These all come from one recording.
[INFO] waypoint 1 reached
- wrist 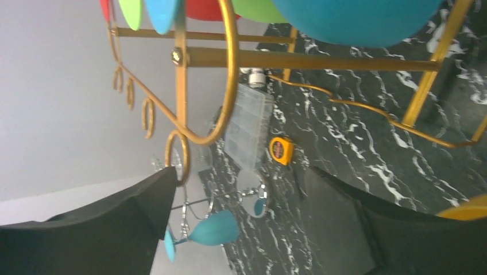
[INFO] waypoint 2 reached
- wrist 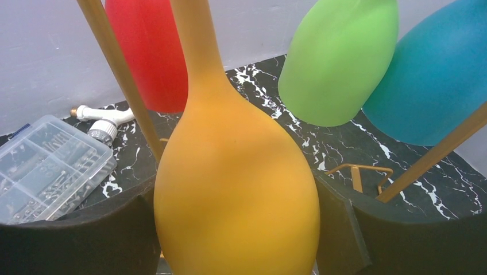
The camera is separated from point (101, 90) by 43.4 centimetres.
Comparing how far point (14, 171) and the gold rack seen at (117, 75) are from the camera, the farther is point (14, 171).
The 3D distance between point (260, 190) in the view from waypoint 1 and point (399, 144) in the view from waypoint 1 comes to 36.1 centimetres.
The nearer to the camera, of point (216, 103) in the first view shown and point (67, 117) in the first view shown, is point (67, 117) in the first view shown.
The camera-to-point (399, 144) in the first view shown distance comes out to 35.6 centimetres.
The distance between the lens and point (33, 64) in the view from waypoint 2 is 35.6 centimetres.
